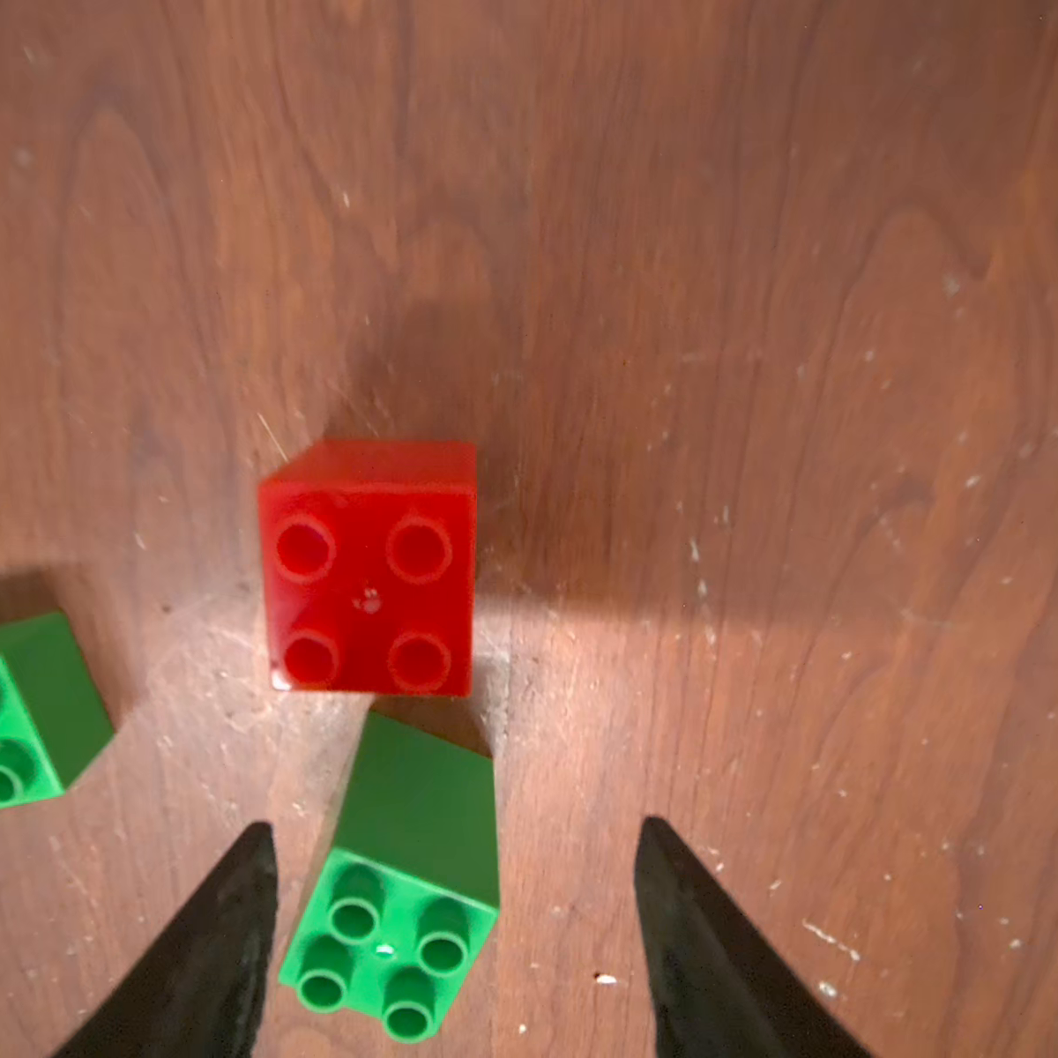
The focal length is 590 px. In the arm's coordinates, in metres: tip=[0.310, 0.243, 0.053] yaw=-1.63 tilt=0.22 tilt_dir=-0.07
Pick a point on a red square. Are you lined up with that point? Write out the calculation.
Red square: at (370, 569)
Spot straight below the gripper: (464, 709)
Gap right in the picture ≈ -0.014 m
Gap up in the picture ≈ 0.044 m
Picture right, in the arm's axes = (cos(yaw), sin(yaw)) = (cos(-1.63), sin(-1.63)) = (-0.059, -0.998)
Picture up, in the arm's axes = (-sin(yaw), cos(yaw)) = (0.998, -0.059)
Move = gap right × picture right + gap up × picture up = -0.014 × (-0.059, -0.998) + 0.044 × (0.998, -0.059) = (0.045, 0.011) m
Goal = tip + move = (0.310, 0.243) + (0.045, 0.011) = (0.355, 0.254) m
Distance to move = √(0.045² + 0.011²) = 0.046 m
Lined up (within 0.02 m)? 0.046 ≥ 0.02, so no
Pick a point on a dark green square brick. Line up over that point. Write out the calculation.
Dark green square brick: at (403, 902)
Spot straight below the gripper: (464, 709)
Gap right in the picture ≈ -0.010 m
Gap up in the picture ≈ -0.014 m
Picture right, in the arm's axes = (cos(yaw), sin(yaw)) = (cos(-1.63), sin(-1.63)) = (-0.059, -0.998)
Picture up, in the arm's axes = (-sin(yaw), cos(yaw)) = (0.998, -0.059)
Move = gap right × picture right + gap up × picture up = -0.010 × (-0.059, -0.998) + (-0.014) × (0.998, -0.059) = (-0.013, 0.011) m
Goal = tip + move = (0.310, 0.243) + (-0.013, 0.011) = (0.297, 0.254) m
Distance to move = √((-0.013)² + 0.011²) = 0.017 m
Lined up already (within 0.02 m)? 0.017 < 0.02, so yes
